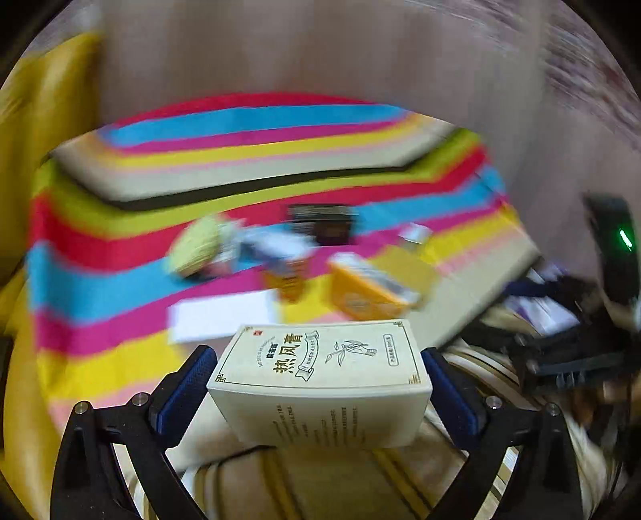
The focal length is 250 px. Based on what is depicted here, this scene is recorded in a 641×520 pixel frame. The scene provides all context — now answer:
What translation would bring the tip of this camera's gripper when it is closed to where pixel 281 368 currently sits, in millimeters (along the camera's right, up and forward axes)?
(-15, -5, -30)

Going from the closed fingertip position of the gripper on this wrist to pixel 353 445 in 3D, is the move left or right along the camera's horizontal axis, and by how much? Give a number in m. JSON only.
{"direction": "right", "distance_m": 0.019}

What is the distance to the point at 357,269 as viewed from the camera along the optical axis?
0.203 meters

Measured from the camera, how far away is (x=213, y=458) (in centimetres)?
13.2

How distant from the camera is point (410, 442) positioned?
9.9cm

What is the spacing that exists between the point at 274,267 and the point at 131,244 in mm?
214

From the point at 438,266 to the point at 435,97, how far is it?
0.636m

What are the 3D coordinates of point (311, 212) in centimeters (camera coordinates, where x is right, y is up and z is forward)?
(-0.6, 7.3, 28.0)

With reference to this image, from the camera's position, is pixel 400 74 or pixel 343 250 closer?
pixel 343 250

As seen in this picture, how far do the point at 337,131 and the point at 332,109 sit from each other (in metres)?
0.074

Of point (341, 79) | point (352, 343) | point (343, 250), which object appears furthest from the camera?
point (341, 79)

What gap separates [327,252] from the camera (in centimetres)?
29.3

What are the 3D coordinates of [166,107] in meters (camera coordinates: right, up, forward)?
(-0.334, 0.379, 0.382)

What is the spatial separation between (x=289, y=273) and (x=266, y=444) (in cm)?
13.8

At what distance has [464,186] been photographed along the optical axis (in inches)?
19.78

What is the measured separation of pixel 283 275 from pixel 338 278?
4.8cm

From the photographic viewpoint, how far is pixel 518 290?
19.3cm

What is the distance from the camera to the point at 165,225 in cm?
29.6

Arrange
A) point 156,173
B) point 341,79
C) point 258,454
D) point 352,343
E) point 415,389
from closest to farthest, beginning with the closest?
point 415,389
point 352,343
point 258,454
point 156,173
point 341,79

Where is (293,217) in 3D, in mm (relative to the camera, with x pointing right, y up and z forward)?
(-26, 65, 271)

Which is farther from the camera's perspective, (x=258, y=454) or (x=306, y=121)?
(x=306, y=121)

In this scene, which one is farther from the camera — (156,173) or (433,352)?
(156,173)

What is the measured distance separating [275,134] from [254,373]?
0.556m

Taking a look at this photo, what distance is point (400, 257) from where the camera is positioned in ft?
0.834

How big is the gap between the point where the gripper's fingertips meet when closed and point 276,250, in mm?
97

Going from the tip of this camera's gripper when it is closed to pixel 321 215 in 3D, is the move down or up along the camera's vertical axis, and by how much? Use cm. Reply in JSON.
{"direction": "up", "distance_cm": 10.4}

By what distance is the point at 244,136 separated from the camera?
0.474 m
